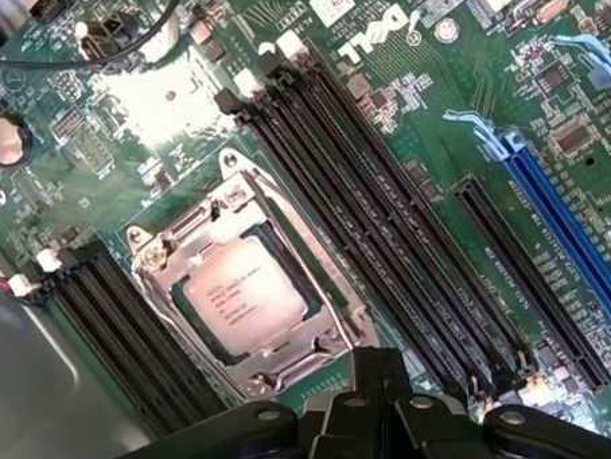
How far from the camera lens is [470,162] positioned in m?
0.19

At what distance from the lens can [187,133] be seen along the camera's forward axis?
213 mm

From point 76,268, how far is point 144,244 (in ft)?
0.11

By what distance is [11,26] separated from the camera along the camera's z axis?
9.35 inches

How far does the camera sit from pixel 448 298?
0.20 metres

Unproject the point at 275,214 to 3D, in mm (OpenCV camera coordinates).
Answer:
(-12, -6, 207)

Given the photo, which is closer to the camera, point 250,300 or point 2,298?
point 250,300

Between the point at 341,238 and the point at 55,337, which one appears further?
the point at 55,337

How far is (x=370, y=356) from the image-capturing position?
0.14 meters

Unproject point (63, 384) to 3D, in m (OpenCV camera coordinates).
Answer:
(-0.107, 0.069, 0.241)

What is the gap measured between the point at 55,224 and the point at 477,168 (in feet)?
0.59

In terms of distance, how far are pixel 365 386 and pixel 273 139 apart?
10.7 centimetres

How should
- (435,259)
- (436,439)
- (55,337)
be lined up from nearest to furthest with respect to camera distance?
(436,439) → (435,259) → (55,337)

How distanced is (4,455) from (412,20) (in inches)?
8.62

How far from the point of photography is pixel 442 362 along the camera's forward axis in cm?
20.6

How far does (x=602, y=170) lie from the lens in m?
0.18

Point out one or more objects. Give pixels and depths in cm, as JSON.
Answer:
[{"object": "coin battery", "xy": [3, 137], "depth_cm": 23.0}, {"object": "metal-framed socket", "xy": [160, 251], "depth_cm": 22.3}, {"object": "green motherboard", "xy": [469, 105], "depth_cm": 18.2}, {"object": "cpu", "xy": [240, 298], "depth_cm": 21.5}]

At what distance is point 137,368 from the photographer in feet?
0.80
